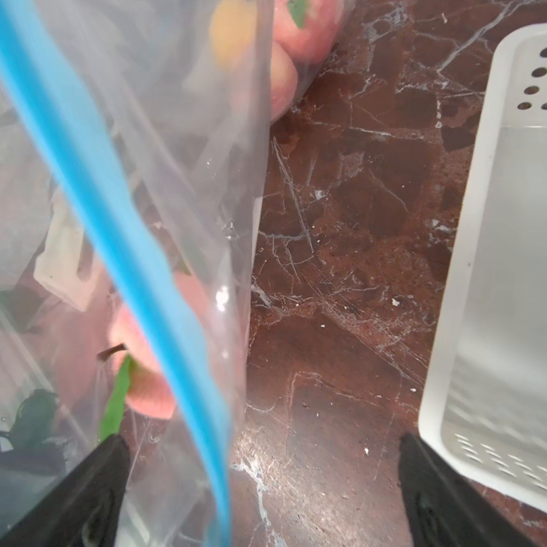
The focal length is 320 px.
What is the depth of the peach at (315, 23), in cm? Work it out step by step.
Actual span ≈ 6.6 cm
Edge pixels: (273, 23), (340, 23)
Span in the image = 340 - 273 = 67 px
Depth = focal length × actual span / span in the image = 320 × 6.6 / 67 = 31.5 cm
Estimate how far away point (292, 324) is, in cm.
30.2
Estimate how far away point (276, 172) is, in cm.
35.0
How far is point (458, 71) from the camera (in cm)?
29.6
